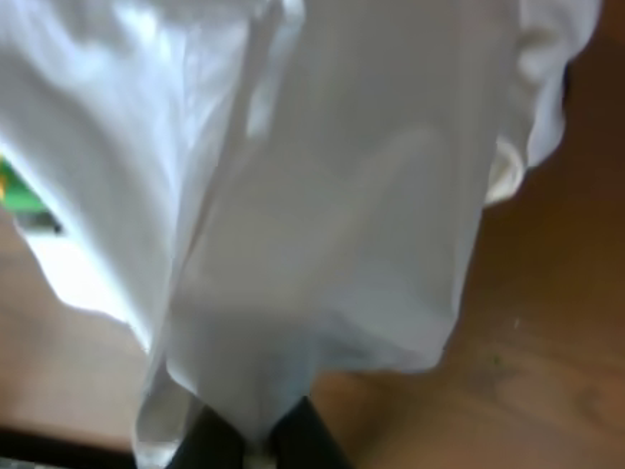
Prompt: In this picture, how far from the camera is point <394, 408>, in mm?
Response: About 341 mm.

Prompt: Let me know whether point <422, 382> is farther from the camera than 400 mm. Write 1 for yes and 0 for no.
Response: 0

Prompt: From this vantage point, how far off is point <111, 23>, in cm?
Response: About 16.2 cm.

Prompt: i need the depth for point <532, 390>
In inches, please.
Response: About 13.3 in.

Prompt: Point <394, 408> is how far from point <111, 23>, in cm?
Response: About 30.0 cm.

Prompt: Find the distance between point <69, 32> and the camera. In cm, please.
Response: About 16.0 cm.

